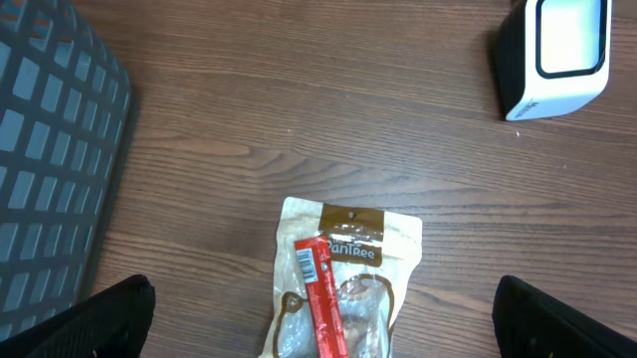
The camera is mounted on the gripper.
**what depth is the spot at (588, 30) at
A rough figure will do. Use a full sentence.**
From the lens, the spot at (588, 30) is about 32 centimeters away.

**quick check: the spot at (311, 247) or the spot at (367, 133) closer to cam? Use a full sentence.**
For the spot at (311, 247) versus the spot at (367, 133), closer to the camera is the spot at (311, 247).

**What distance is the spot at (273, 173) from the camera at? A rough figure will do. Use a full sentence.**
The camera sees the spot at (273, 173) at a depth of 37 centimeters.

